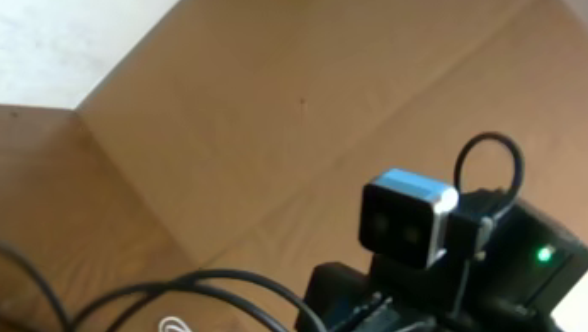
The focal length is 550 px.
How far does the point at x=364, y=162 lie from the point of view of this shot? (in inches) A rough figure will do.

40 inches.

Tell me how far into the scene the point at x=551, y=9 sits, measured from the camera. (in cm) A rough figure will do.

96 centimeters.

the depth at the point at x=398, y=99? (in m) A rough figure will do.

1.01 meters.

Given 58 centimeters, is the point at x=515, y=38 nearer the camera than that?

No.

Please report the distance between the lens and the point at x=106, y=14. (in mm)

880 millimeters.

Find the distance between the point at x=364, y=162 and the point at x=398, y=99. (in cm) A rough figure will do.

12 centimeters.

